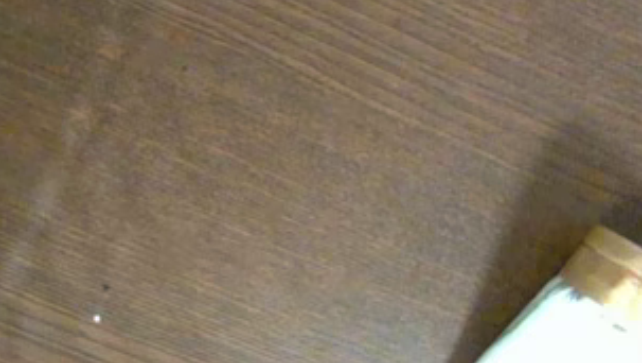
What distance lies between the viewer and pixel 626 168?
0.329m

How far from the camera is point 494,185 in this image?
0.323 m

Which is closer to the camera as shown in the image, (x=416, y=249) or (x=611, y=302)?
(x=611, y=302)

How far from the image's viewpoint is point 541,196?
0.326 m

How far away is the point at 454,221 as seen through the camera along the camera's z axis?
32.3 centimetres

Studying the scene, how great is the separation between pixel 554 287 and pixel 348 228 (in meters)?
0.088

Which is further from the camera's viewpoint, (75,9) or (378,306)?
(378,306)

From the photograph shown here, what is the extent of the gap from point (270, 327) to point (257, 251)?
0.119 ft

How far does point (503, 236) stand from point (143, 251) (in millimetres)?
162

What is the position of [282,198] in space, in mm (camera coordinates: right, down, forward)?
(-18, 8, 313)

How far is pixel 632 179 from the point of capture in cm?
33.0

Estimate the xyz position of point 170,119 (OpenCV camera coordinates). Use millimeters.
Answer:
(-68, -28, 302)

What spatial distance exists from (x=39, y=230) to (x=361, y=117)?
0.155 meters

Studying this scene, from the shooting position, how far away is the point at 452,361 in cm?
33.1

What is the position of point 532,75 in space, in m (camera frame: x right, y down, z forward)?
(0.090, -0.046, 0.320)

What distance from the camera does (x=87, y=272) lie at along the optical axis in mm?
306

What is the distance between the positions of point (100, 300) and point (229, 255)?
64mm

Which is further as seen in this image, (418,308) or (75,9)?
(418,308)

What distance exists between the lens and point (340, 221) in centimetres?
31.7

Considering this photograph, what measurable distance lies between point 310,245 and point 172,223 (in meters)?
0.063

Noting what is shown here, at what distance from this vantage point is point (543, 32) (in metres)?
0.318
